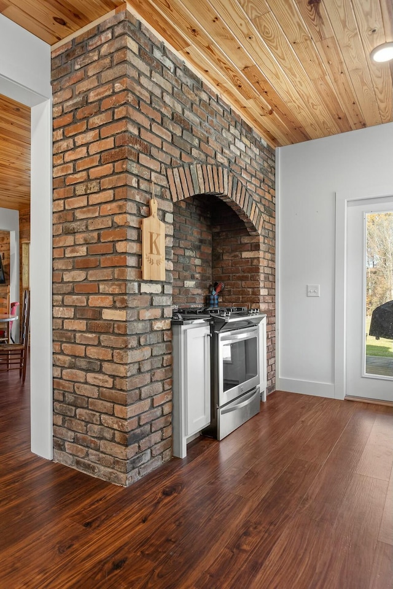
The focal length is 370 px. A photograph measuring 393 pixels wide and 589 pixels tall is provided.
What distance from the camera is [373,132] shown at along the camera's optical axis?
344 centimetres

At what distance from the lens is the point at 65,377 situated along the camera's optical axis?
221cm

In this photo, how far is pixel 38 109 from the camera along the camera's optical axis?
2.27 m

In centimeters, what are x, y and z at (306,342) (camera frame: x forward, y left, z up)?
(376, -111, -49)

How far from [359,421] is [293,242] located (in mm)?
1805

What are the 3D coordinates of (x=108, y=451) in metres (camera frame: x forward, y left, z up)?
(2.01, 0.47, -0.85)

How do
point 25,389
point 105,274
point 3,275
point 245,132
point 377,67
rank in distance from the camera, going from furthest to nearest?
1. point 3,275
2. point 25,389
3. point 245,132
4. point 377,67
5. point 105,274

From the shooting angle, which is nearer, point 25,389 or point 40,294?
point 40,294

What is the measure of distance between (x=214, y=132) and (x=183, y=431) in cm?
212

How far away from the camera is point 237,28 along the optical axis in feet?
7.07

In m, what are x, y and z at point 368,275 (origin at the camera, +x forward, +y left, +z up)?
(3.51, -1.62, 0.18)

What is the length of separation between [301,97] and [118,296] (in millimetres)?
2212

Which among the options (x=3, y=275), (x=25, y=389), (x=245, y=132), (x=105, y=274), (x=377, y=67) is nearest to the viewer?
(x=105, y=274)

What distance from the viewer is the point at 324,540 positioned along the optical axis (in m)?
1.56

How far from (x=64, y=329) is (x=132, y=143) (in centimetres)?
113

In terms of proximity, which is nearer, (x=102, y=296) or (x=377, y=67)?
(x=102, y=296)

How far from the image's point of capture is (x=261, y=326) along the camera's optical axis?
3.42m

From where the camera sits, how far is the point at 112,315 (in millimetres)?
1982

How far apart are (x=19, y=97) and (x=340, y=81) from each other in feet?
7.11

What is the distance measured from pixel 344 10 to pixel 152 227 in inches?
61.5

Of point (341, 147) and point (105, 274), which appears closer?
point (105, 274)

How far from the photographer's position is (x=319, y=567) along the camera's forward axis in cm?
140

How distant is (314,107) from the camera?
305cm
